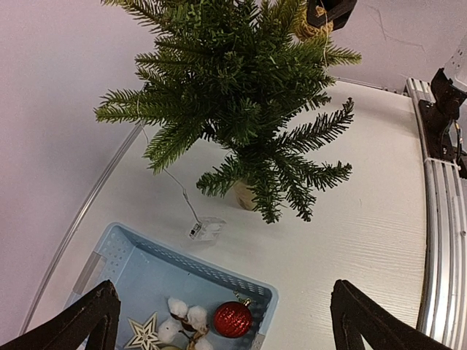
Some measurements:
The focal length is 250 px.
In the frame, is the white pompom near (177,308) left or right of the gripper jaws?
Left.

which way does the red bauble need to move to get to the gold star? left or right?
Left.

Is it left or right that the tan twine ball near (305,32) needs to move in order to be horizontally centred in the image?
Left.

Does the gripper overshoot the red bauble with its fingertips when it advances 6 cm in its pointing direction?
No.

